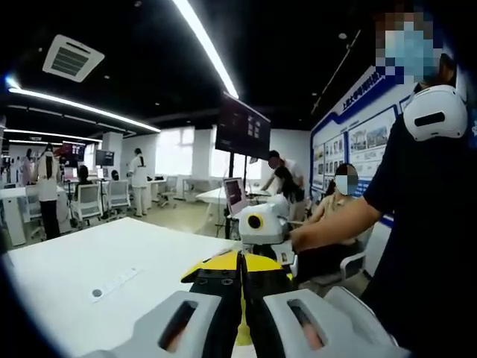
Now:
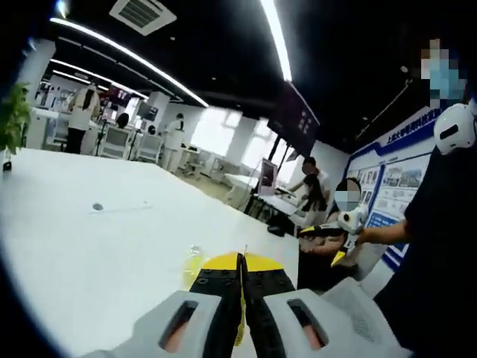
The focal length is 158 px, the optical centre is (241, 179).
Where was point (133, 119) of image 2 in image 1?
[94, 169]
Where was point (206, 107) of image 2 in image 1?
[159, 132]
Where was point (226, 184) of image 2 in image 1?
[203, 201]
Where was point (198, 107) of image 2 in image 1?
[152, 135]
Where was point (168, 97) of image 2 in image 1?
[121, 134]
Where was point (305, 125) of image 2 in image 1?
[255, 129]
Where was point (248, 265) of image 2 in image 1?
on the gripper
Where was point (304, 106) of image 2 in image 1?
[248, 111]
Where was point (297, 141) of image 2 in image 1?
[252, 148]
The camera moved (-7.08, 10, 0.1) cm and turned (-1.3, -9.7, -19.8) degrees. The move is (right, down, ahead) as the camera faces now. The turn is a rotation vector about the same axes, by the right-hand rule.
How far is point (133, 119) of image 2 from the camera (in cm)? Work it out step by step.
In image 1: (94, 169)
Lens distortion: too large to triangulate
Estimated depth ≈ 522.9 cm
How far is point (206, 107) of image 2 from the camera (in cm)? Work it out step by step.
In image 1: (159, 132)
Lens distortion: too large to triangulate
Estimated depth ≈ 565.3 cm
